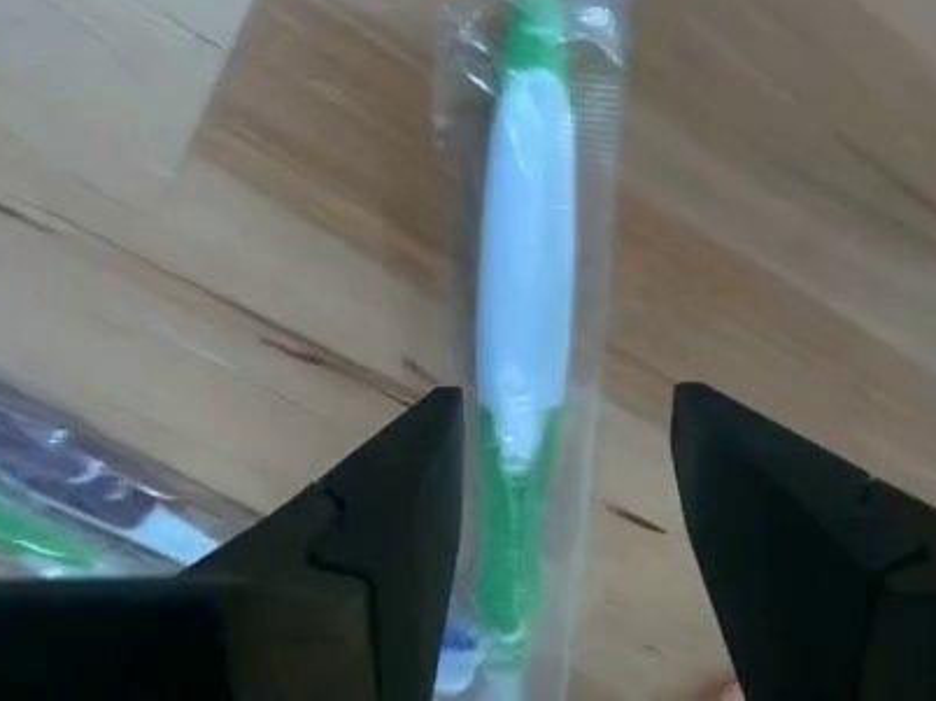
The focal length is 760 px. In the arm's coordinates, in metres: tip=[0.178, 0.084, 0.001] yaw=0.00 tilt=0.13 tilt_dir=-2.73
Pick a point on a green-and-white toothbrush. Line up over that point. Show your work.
Green-and-white toothbrush: pixel (525, 303)
Where the gripper would land: (585, 363)
Error right in the image ≈ -0.009 m
Error up in the image ≈ 0.013 m
Image right, in the arm's axes = (cos(yaw), sin(yaw)) = (cos(0.00), sin(0.00)) = (1.000, 0.000)
Image up, in the arm's axes = (-sin(yaw), cos(yaw)) = (0.000, 1.000)
Move = error right × image right + error up × image up = -0.009 × (1.000, 0.000) + 0.013 × (0.000, 1.000) = (-0.009, 0.013) m
Goal = tip + move = (0.178, 0.084) + (-0.009, 0.013) = (0.169, 0.097) m
Length of the move = √((-0.009)² + 0.013²) = 0.016 m
Lined up before moving (within 0.02 m)? 0.016 < 0.02, so yes
